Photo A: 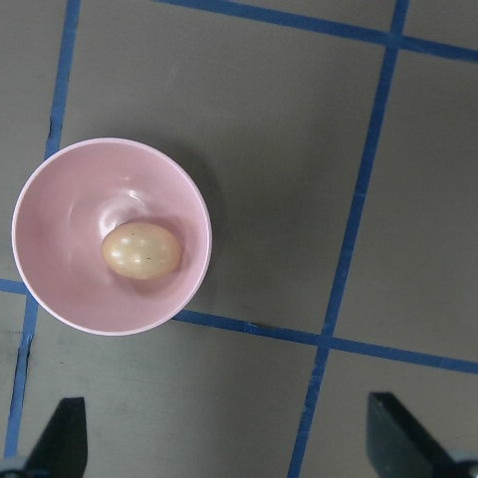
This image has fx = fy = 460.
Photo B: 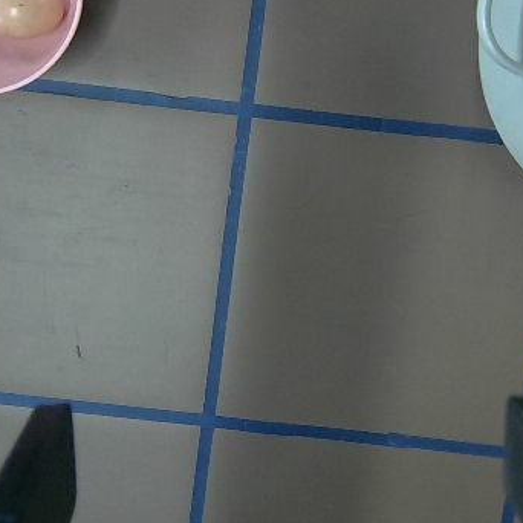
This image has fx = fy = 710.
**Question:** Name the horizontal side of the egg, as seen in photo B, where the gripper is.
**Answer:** right

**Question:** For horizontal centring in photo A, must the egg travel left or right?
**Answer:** right

